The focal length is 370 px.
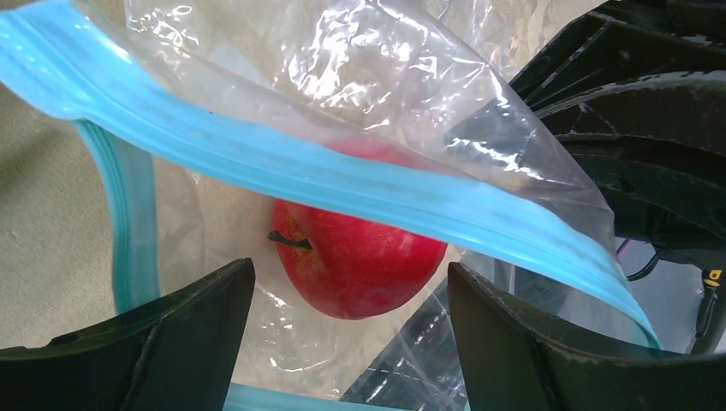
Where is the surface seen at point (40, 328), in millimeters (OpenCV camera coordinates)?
(-121, 45, 135)

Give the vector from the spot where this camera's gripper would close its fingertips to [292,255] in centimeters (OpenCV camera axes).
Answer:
(-2.4, -0.4, 0.7)

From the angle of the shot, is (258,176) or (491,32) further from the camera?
(491,32)

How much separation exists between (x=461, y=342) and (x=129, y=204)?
0.434ft

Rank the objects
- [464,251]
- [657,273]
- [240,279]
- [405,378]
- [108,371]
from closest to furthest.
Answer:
[108,371]
[240,279]
[405,378]
[464,251]
[657,273]

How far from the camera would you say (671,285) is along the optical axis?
1.819 ft

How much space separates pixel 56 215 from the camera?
133 mm

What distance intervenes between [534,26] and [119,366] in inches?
12.87

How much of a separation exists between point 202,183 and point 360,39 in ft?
0.35

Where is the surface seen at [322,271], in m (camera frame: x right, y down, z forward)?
(-0.017, 0.024, 0.137)

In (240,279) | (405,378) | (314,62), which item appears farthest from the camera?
(405,378)

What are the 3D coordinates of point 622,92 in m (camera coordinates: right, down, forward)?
(0.075, -0.034, 0.108)

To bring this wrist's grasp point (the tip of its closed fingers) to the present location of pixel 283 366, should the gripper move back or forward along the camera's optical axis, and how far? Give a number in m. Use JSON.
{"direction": "forward", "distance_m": 0.049}

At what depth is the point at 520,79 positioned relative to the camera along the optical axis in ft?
0.55

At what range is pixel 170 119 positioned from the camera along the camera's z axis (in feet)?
0.30

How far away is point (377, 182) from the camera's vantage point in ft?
0.33

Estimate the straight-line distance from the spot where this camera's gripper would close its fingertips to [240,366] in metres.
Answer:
0.09

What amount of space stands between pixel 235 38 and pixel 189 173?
0.205ft

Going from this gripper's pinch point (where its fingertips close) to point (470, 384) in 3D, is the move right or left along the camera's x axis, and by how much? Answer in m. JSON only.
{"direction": "right", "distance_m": 0.039}

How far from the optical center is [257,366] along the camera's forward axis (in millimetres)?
188

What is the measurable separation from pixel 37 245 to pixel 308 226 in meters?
0.10

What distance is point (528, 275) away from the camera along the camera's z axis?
320 millimetres

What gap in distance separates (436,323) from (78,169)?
22.1 cm

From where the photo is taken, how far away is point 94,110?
0.09 meters

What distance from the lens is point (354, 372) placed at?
0.741 feet
